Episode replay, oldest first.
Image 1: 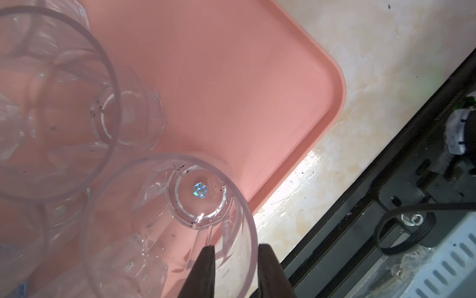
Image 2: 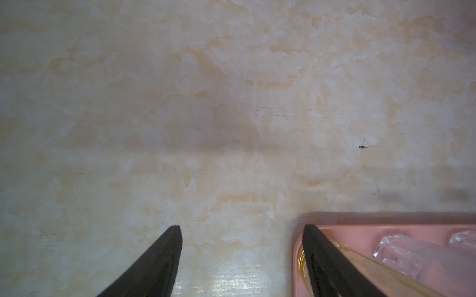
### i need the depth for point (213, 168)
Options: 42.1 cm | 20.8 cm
20.8 cm

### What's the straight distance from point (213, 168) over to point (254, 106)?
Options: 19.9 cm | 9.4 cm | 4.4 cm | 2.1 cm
9.4 cm

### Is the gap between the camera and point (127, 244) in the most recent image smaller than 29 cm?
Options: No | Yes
Yes

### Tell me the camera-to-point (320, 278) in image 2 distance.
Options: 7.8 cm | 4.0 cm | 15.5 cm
7.8 cm

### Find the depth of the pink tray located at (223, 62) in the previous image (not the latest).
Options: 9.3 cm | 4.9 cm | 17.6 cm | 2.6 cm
17.6 cm

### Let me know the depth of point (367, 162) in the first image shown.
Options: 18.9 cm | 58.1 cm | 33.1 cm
18.9 cm

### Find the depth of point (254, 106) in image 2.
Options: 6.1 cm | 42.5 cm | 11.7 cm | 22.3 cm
22.3 cm

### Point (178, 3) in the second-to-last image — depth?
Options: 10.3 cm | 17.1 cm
17.1 cm

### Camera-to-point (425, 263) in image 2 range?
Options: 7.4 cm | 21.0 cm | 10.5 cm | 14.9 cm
21.0 cm

